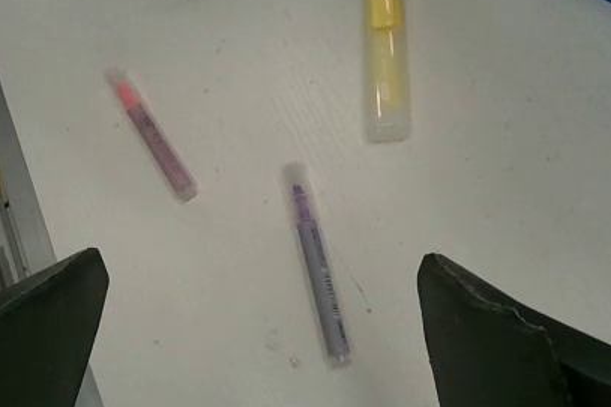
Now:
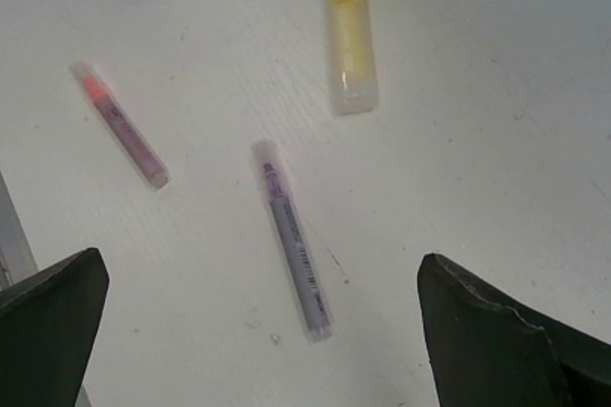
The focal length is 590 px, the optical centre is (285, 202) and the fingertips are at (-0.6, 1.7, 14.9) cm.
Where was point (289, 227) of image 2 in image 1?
[315, 251]
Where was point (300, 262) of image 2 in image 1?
[325, 287]
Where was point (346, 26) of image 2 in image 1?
[383, 54]
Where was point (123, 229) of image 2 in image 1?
[148, 239]
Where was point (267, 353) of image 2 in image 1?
[286, 376]
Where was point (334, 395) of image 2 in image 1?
out of view
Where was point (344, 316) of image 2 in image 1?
[365, 345]
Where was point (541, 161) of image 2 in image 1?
[571, 205]
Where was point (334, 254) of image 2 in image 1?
[358, 282]
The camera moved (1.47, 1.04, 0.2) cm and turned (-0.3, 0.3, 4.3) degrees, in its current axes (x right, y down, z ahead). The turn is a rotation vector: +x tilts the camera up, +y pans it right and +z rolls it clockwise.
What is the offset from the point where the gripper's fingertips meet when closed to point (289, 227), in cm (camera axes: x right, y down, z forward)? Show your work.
In image 1: (315, 251)
Lens distortion: small
Without the rotation = (315, 251) rotated by (0.3, -0.3, -4.3) degrees = (315, 246)
Parallax in x = 315 - 289 = 26 px
Pixels from centre = 315 - 285 = 30 px
Depth = (focal length × move right - pixels from centre × move ahead) / parallax = (590 × 1.47 - 30 × 0.2) / 26 = (867.3 - 6) / 26 = 861.3 / 26 = 33.1 cm
Right of the camera = (x - centre x) × depth / focal length = (289 - 285) × 33.1 / 590 = 0.2 cm
Down from the camera = (y - centre y) × depth / focal length = (227 - 202) × 33.1 / 590 = 1.4 cm
From the fingertips = (right, down, depth) - fingertips = (0.2, 1.4, 33.1) - (-0.6, 1.7, 14.9) = (0.8, -0.3, 18.2) cm
Between the fingers? no
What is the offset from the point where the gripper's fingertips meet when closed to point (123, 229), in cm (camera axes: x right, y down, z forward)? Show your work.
In image 1: (148, 239)
Lens distortion: small
Without the rotation = (148, 239) rotated by (0.3, -0.3, -4.3) degrees = (148, 246)
Parallax in x = 148 - 123 = 25 px
Pixels from centre = 148 - 285 = -137 px
Depth = (focal length × move right - pixels from centre × move ahead) / parallax = (590 × 1.47 - (-137) × 0.2) / 25 = (867.3 - (-27.4)) / 25 = 894.7 / 25 = 35.8 cm
Right of the camera = (x - centre x) × depth / focal length = (123 - 285) × 35.8 / 590 = -9.8 cm
Down from the camera = (y - centre y) × depth / focal length = (229 - 202) × 35.8 / 590 = 1.6 cm
From the fingertips = (right, down, depth) - fingertips = (-9.8, 1.6, 35.8) - (-0.6, 1.7, 14.9) = (-9.2, -0.1, 20.9) cm
Between the fingers? no
